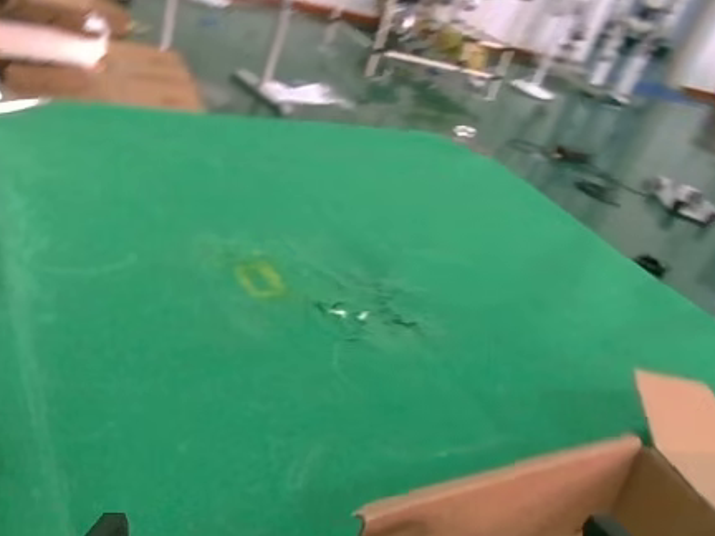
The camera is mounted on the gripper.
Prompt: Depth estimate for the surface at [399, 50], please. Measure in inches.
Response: Measured from the camera, the surface at [399, 50] is 185.2 in away.

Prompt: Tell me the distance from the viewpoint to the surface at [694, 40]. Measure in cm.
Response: From the viewpoint of this photo, the surface at [694, 40] is 606.3 cm away.

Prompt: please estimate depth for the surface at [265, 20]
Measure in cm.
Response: From the viewpoint of this photo, the surface at [265, 20] is 476.9 cm away.

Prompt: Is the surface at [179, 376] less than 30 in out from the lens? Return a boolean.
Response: true

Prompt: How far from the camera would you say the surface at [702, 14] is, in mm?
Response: Measured from the camera, the surface at [702, 14] is 5971 mm away.

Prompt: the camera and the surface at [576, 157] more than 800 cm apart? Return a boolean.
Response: false

